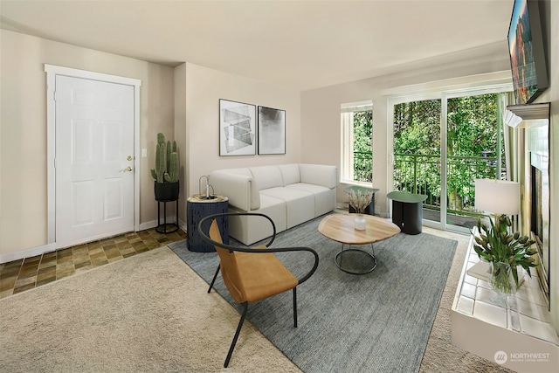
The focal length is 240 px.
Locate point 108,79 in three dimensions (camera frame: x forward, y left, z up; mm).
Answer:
(3254, 2299, 1435)

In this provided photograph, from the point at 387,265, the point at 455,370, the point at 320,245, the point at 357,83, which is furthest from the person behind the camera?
the point at 357,83

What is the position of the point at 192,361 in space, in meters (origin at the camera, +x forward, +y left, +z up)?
(1.45, 0.52, -1.05)

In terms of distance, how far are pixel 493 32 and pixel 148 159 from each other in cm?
469

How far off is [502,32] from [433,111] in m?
1.22

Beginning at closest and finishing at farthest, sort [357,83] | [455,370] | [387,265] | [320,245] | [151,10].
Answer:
[455,370], [151,10], [387,265], [320,245], [357,83]

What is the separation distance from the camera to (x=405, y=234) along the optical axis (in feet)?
11.5

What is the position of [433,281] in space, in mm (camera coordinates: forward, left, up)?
(2293, -1463, -903)

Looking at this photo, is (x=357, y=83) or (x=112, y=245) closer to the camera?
(x=112, y=245)

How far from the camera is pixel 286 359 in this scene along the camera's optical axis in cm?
146

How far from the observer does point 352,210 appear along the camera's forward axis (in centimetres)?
422

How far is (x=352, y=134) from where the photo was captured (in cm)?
481

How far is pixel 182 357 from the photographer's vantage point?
148 cm

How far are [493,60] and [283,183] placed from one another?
3.47m

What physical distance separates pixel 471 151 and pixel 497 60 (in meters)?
1.17

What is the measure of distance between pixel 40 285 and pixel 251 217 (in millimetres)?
2115

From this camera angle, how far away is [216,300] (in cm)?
203

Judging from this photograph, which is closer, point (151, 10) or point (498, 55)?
point (151, 10)

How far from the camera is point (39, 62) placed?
9.16 ft

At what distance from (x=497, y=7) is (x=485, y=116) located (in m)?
1.59

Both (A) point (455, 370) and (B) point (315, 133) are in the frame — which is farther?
(B) point (315, 133)

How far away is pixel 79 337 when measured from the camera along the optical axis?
64.2 inches

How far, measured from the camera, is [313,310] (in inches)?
74.5
